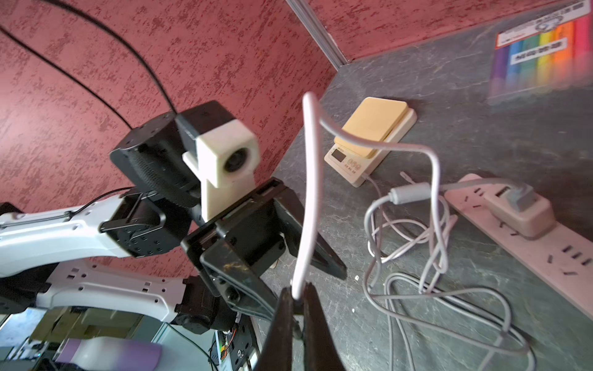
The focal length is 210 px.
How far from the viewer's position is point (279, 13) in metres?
0.656

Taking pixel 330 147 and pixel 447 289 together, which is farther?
pixel 330 147

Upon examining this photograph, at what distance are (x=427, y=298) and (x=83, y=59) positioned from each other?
0.811 meters

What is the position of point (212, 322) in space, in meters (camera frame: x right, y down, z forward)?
(-0.164, 0.268, 0.423)

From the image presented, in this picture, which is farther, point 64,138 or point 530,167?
point 64,138

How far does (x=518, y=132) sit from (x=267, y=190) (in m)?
0.337

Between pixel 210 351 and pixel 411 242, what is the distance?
50.1 cm

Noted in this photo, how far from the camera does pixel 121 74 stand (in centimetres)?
52.8

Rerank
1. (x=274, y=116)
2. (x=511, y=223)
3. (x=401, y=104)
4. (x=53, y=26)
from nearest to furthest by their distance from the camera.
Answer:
(x=511, y=223)
(x=401, y=104)
(x=53, y=26)
(x=274, y=116)

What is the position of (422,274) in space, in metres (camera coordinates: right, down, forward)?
(0.170, 0.112, 0.270)

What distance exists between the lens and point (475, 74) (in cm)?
35.7

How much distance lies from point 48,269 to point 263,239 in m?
0.359

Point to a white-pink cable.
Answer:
(309, 193)

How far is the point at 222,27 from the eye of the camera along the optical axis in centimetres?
59.8

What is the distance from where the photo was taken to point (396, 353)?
0.255 metres

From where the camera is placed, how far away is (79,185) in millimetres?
548

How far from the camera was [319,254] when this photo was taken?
16.6 cm

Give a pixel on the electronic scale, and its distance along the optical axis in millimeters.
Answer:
(371, 128), 426 millimeters

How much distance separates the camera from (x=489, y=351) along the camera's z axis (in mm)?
205
